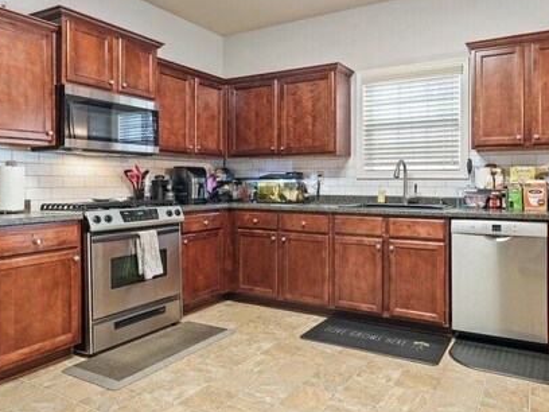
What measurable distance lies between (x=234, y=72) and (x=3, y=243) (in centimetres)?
323

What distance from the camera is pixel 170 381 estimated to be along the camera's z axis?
2659 mm

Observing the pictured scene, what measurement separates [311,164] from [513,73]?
216 centimetres

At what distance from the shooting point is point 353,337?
10.6ft

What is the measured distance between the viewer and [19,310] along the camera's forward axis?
109 inches

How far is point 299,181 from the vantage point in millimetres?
4355

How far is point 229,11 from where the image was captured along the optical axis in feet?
14.4

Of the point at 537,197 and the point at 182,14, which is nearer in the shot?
the point at 537,197

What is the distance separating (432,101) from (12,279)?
3.54m

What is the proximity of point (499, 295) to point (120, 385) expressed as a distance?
2.56 meters

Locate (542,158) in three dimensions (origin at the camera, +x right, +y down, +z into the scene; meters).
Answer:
(2.23, -0.40, 3.20)

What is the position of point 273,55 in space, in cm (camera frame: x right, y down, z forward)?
(1, -173, 476)

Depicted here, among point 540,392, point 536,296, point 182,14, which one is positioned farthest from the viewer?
point 182,14

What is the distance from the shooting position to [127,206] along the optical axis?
3433 millimetres

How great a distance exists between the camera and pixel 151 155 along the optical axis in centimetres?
393

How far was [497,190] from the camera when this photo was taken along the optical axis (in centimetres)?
327

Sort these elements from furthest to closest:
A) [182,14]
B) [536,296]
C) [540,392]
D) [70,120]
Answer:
1. [182,14]
2. [70,120]
3. [536,296]
4. [540,392]

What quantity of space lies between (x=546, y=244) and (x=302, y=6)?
10.4ft

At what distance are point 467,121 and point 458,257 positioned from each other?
1.34 m

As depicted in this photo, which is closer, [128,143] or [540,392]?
[540,392]

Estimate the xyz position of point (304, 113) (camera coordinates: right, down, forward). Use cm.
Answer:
(32, -93, 416)

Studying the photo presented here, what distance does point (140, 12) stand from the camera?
13.8 feet
